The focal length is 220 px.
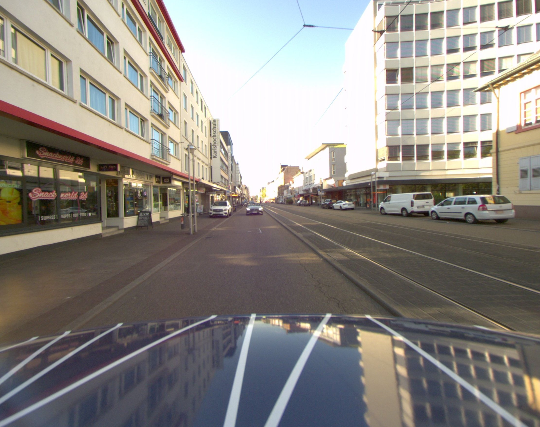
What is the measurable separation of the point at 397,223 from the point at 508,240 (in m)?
6.54

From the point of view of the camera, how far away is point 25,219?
6.06 m

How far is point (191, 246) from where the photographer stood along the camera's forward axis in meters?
8.24

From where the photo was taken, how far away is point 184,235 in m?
10.8

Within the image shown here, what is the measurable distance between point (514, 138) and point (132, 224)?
77.5 ft

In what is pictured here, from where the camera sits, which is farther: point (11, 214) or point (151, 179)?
point (151, 179)

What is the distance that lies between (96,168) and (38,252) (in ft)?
12.7

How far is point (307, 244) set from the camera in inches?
322

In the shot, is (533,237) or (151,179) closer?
(533,237)

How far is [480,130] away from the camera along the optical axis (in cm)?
2813

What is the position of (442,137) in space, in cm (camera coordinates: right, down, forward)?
(2087, -936, 2849)

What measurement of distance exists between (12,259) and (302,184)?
72698mm

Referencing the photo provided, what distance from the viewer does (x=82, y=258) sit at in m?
6.41

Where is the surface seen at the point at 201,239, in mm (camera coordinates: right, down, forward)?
(-3116, 1165, 9766)

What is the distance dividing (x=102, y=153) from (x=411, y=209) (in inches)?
796

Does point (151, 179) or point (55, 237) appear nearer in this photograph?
point (55, 237)

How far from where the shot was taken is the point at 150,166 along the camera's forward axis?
1031 cm

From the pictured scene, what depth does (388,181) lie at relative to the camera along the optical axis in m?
27.3

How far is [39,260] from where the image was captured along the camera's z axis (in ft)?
19.9

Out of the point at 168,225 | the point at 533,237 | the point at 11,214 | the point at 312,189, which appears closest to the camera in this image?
the point at 11,214

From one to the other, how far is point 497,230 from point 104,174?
18.6 meters

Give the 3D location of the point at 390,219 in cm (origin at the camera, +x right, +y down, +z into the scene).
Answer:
(937, 43, 1839)

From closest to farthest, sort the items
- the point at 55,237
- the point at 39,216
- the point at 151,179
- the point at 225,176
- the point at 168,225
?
the point at 55,237 < the point at 39,216 < the point at 151,179 < the point at 168,225 < the point at 225,176
